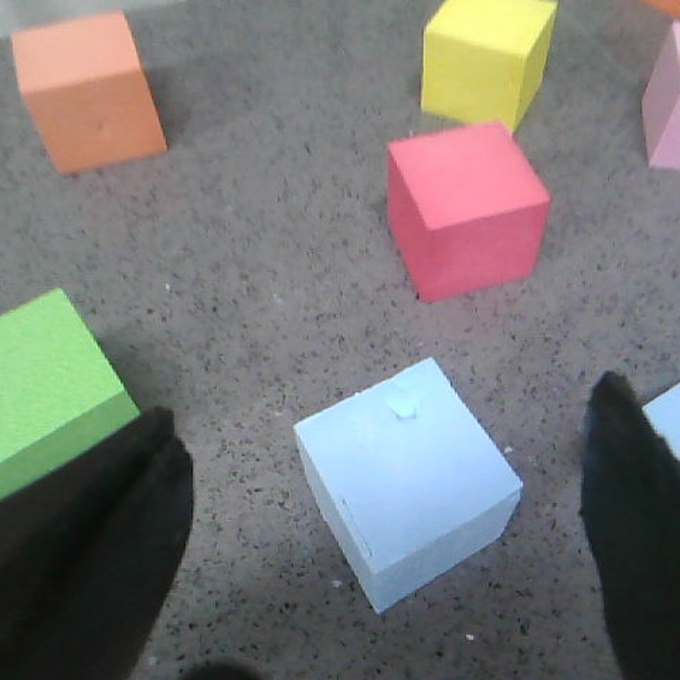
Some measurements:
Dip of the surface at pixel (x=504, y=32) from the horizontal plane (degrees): 0°
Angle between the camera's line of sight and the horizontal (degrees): 57°
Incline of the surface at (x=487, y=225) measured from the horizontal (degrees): 89°
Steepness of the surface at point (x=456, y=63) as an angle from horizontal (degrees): 89°
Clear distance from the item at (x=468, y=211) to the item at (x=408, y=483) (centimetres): 6.7 cm
